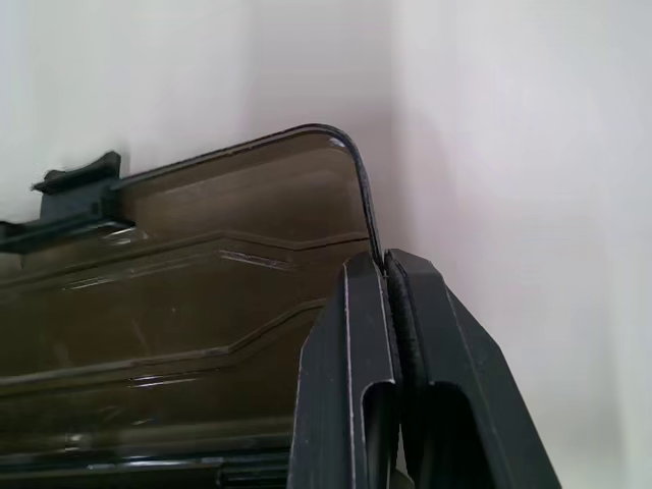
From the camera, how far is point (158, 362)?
12.1 cm

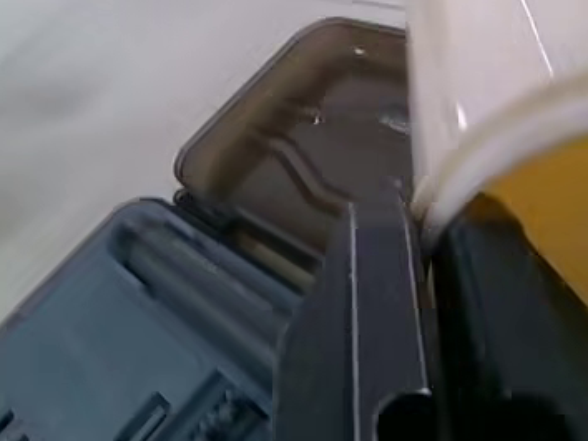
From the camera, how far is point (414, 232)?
7.6 cm

